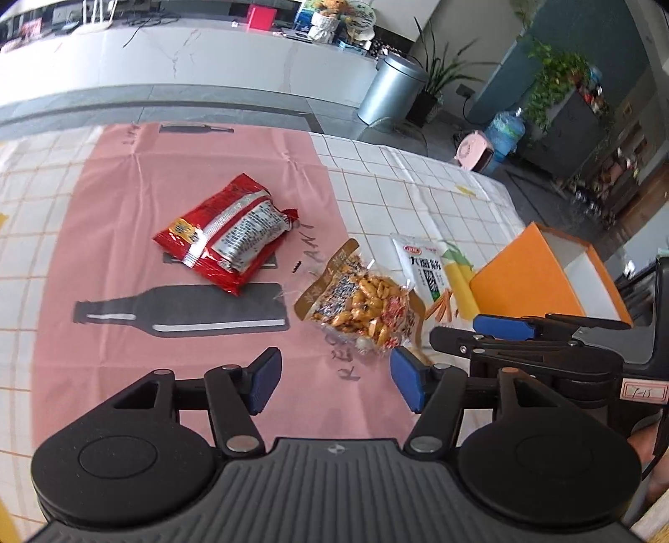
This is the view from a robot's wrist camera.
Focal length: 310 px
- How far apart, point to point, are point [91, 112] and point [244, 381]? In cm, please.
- Approximately 142.2 cm.
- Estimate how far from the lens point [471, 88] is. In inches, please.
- Its depth is about 73.2 in.
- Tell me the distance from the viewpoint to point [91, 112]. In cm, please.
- Depth: 84.4 cm.
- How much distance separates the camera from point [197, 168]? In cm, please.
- 29.7 cm from the camera.
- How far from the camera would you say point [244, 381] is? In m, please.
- Somewhere near 0.096 m.
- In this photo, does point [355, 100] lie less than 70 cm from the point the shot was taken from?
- Nope.
